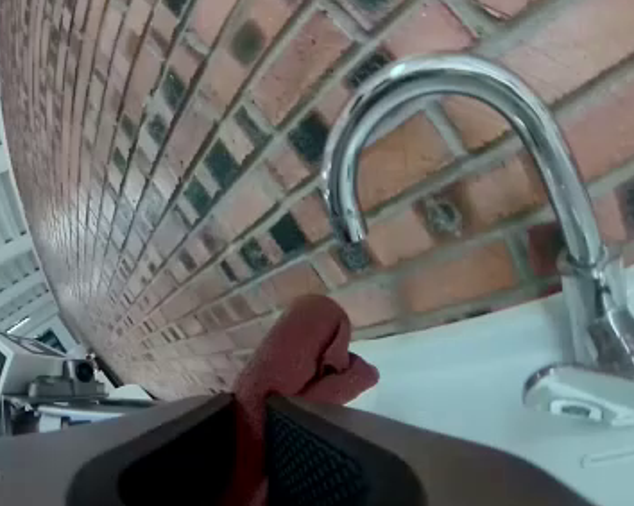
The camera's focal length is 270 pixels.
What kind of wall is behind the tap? A brick wall
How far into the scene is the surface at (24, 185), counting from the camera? 103.4cm
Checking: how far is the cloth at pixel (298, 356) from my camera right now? 12.1cm
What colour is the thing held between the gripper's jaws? It is a dull red.
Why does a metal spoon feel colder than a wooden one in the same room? Metal conducts heat away from your hand faster than wood does.
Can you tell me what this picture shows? A gripper holds a bunched-up red cloth near a curved chrome faucet and a white sink, with a brick wall running alongside.
